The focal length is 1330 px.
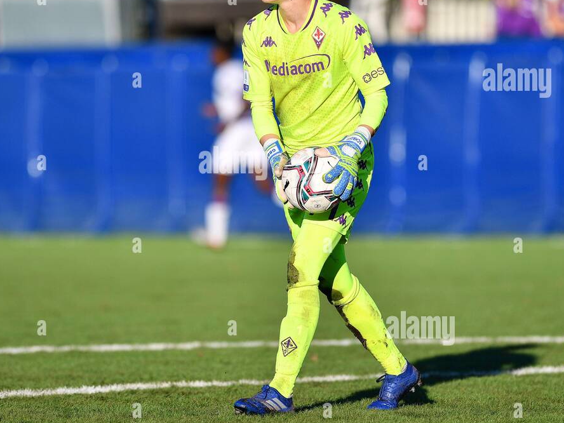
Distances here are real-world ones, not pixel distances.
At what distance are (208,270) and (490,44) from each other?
538 cm

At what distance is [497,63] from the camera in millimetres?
16539

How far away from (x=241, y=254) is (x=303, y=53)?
29.6 ft

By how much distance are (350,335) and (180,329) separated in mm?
1201

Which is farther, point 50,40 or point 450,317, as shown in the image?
point 50,40

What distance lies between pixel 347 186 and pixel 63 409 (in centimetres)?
173

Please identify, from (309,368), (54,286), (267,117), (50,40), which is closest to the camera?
(267,117)

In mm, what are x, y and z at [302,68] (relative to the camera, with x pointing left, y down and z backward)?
(-97, -672, -6253)

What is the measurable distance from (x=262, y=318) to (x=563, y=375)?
3068 millimetres

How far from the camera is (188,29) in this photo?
18494 mm

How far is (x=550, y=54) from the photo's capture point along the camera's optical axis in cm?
1650

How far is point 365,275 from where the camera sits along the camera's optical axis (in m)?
12.6

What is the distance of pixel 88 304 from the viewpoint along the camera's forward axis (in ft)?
35.4

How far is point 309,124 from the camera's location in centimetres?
639

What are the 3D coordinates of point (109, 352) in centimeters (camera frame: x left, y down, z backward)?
(109, 89, -834)

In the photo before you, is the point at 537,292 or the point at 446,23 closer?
the point at 537,292

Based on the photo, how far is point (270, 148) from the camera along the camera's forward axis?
623cm

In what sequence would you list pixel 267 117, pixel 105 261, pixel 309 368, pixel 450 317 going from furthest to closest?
pixel 105 261 > pixel 450 317 > pixel 309 368 > pixel 267 117

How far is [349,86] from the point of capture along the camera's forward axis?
6.40 m

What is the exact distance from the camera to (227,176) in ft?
52.5

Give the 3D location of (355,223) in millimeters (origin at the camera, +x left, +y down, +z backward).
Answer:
(-957, 153, -17395)

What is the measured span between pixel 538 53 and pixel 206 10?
14.6ft
